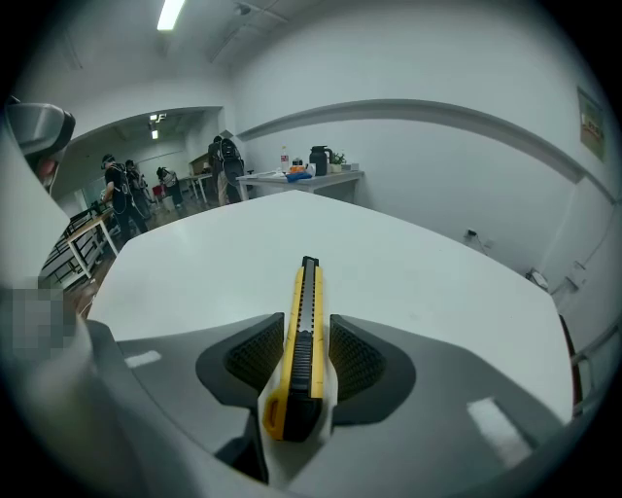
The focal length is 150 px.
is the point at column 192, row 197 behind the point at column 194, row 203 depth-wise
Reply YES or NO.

YES.

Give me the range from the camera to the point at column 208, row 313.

12.6 centimetres.

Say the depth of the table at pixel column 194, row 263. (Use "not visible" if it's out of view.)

19.4 centimetres.

